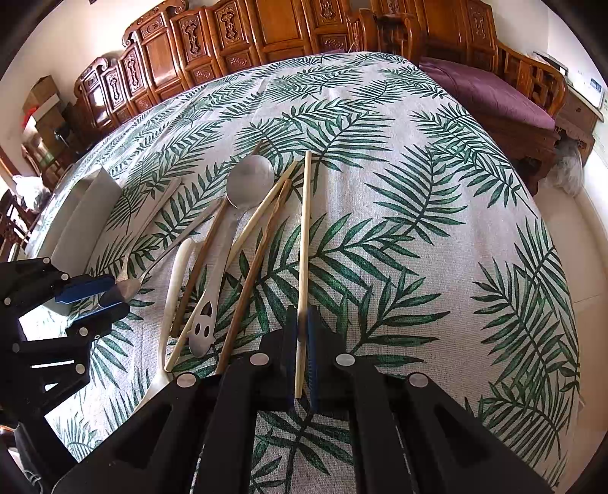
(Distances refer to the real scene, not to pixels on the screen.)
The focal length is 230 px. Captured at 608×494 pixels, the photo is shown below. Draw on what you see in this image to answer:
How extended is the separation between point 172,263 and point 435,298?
190 millimetres

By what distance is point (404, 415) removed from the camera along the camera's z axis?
5.9cm

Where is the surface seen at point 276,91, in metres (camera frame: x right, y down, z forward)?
(-0.042, -0.271, 0.313)

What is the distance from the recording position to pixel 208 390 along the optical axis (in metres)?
0.069

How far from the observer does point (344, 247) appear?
0.486 feet

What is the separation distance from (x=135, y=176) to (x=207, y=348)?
304 millimetres

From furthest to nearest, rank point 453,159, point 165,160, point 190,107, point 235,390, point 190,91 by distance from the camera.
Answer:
point 190,91
point 190,107
point 165,160
point 453,159
point 235,390

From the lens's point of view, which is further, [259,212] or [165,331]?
[259,212]

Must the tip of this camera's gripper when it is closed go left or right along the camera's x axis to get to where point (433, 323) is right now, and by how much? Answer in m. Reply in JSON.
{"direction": "right", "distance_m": 0.072}

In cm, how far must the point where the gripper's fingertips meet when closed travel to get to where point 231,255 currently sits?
7.0

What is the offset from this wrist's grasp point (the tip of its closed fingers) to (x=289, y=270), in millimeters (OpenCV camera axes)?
(-9, -28, 17)

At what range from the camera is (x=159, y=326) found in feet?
0.468

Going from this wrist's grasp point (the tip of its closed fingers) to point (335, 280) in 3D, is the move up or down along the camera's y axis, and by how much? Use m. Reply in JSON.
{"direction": "up", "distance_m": 0.022}

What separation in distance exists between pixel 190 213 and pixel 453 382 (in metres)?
0.235

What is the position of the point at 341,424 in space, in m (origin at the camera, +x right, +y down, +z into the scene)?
(0.020, 0.086, 0.096)

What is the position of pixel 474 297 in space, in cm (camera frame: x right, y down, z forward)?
(10.5, 2.5, 11.3)

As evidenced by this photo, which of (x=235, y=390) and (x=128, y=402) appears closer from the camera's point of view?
(x=235, y=390)

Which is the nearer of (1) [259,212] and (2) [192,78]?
(1) [259,212]

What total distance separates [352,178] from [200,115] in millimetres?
322

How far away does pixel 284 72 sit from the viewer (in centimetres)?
37.4

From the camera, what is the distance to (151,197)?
8.92 inches

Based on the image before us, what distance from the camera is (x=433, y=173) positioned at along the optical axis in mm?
166

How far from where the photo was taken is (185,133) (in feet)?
0.985

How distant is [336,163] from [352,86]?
0.677ft

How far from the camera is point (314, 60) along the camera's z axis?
1.271ft

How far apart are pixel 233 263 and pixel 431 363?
139 millimetres

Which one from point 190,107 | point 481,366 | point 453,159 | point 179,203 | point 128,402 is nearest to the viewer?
point 481,366
